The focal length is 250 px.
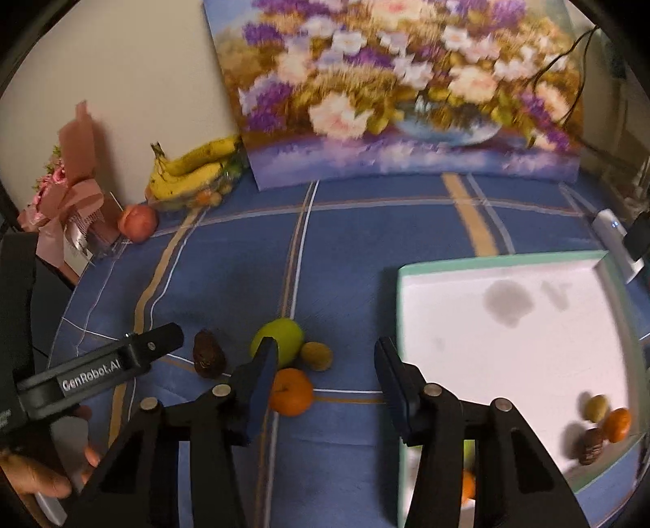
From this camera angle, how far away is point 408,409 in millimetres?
70

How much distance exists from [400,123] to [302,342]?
302mm

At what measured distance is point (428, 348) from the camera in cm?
18.8

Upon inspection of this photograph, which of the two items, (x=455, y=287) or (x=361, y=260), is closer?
(x=455, y=287)

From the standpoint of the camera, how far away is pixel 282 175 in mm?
361

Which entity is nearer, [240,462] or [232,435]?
[232,435]

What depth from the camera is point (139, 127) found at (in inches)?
13.93

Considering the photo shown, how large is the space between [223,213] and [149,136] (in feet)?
0.963

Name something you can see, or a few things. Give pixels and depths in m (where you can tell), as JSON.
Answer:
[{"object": "white tray", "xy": [447, 325], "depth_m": 0.195}, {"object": "kiwi", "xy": [596, 408]}, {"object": "dark fruit", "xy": [591, 446]}, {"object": "avocado", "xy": [208, 354], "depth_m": 0.206}, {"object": "orange", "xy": [291, 392], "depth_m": 0.169}, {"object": "white charger", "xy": [618, 240]}]

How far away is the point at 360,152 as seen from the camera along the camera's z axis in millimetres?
321

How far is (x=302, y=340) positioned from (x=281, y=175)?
268mm

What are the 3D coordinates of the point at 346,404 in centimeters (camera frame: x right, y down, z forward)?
(1.8, 10.0, 18.0)

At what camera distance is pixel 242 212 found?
14.07 inches

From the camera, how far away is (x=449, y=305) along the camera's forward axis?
204mm

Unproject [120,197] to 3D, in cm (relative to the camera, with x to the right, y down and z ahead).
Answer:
(-56.5, -22.7, 49.4)

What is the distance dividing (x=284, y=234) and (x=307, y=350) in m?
0.161

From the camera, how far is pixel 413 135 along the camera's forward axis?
28.8 centimetres

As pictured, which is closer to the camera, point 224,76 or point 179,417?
point 179,417
